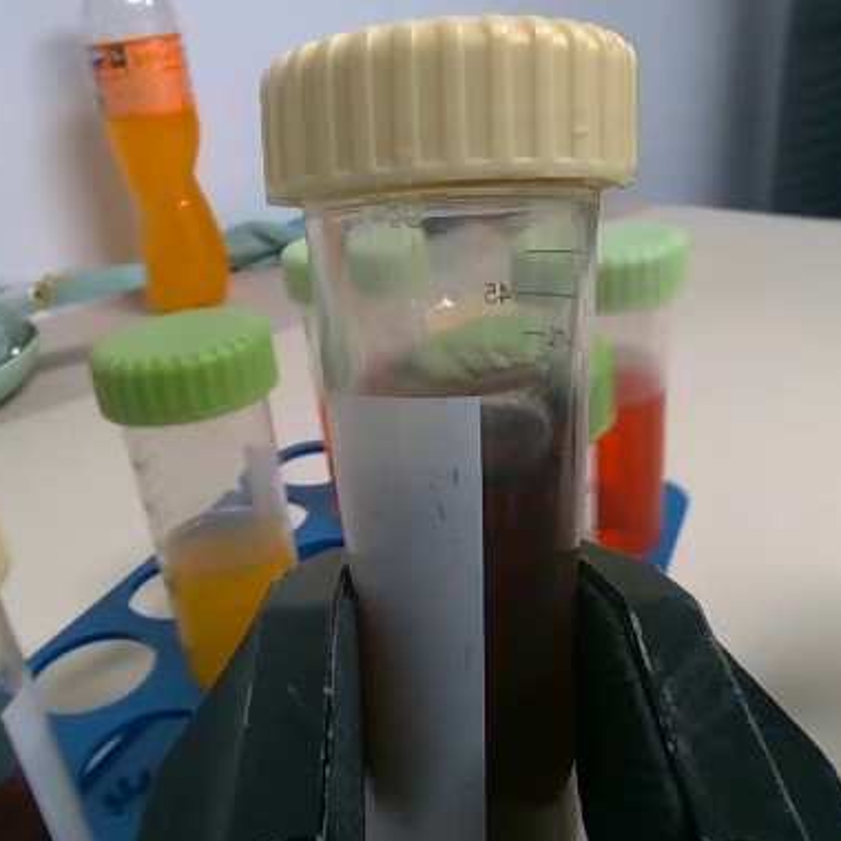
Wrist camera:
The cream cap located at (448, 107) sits 68 millimetres from the camera.
